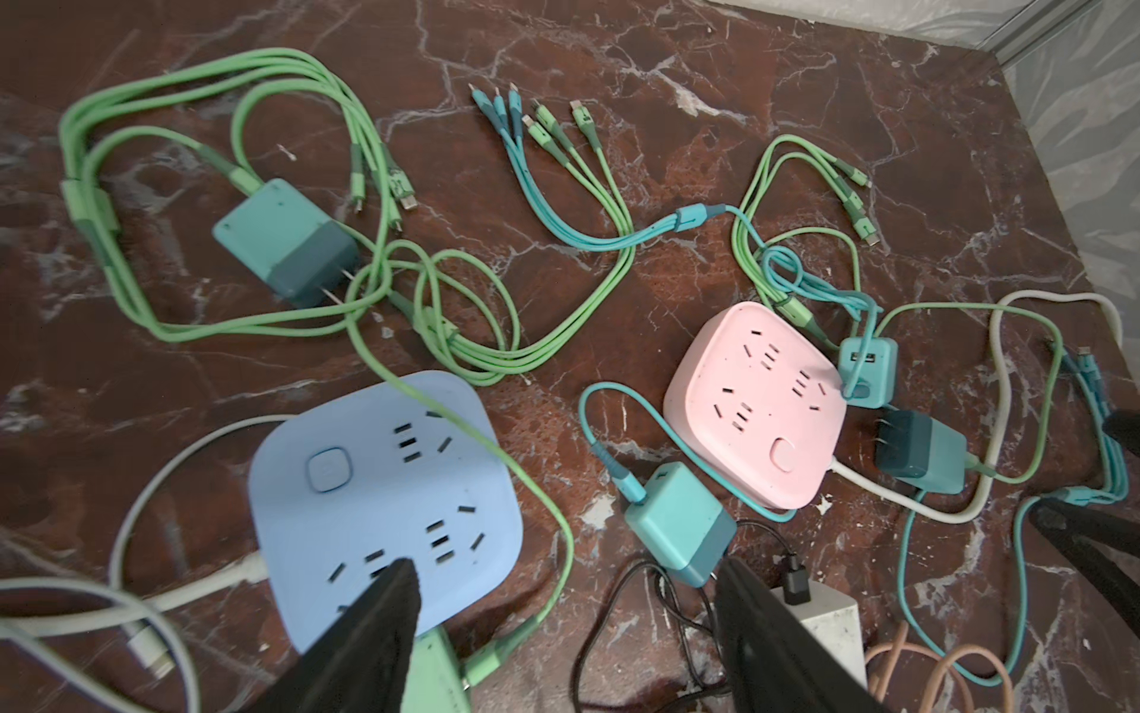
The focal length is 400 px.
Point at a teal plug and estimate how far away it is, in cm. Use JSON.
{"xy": [678, 524], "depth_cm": 20.7}
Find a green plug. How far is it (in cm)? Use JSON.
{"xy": [438, 673], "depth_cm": 16.8}
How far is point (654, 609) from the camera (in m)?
0.22
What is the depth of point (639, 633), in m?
0.22
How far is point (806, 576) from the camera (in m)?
0.22
